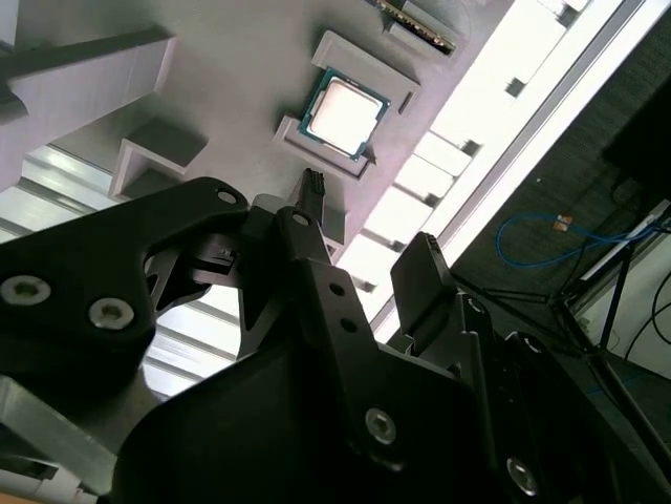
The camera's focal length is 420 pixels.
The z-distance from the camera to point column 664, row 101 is 101 cm.
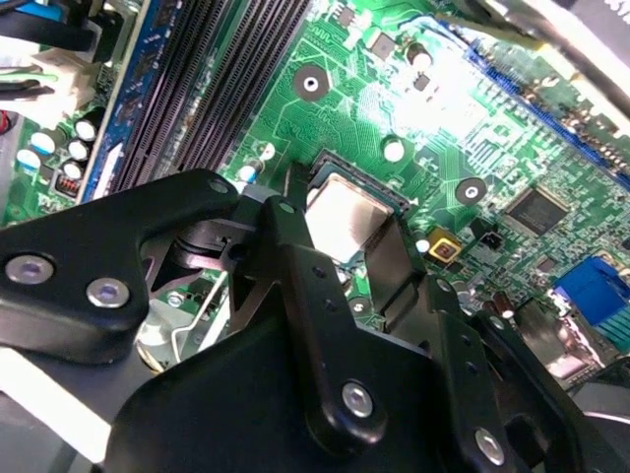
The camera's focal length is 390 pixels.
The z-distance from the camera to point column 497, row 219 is 16 cm.
